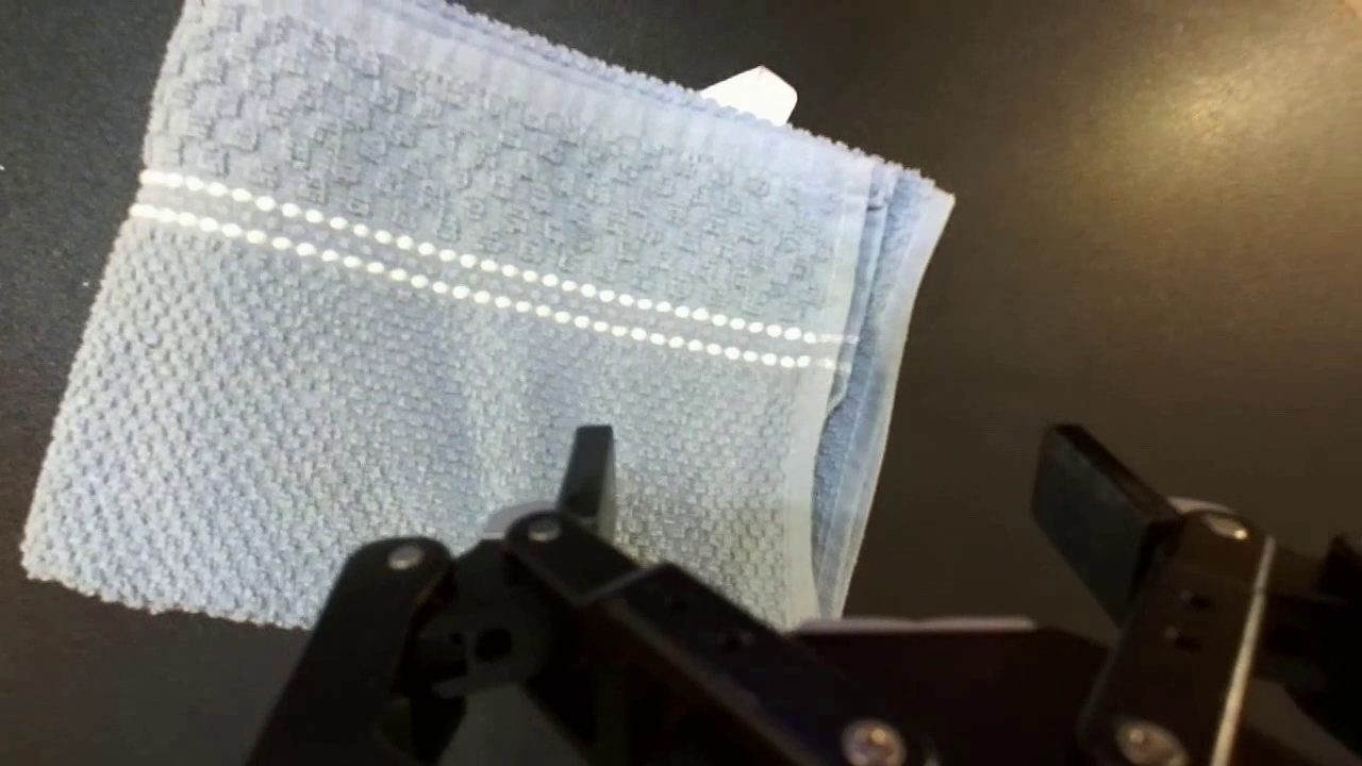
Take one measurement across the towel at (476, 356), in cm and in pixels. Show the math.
True size: about 22.3 cm
Endpoints: (109, 256), (880, 467)
Size in the image = sqrt((880 - 109)^2 + (467 - 256)^2) = 799 px
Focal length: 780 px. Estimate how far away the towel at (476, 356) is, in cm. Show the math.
Depth = focal length * true size / size in the image = 780 * 22.3 / 799 = 21.8 cm
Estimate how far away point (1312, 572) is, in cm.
11.5
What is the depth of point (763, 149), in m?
0.233
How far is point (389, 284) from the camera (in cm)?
20.9
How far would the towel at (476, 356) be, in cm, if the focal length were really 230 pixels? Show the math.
Depth = focal length * true size / size in the image = 230 * 22.3 / 799 = 6.4 cm
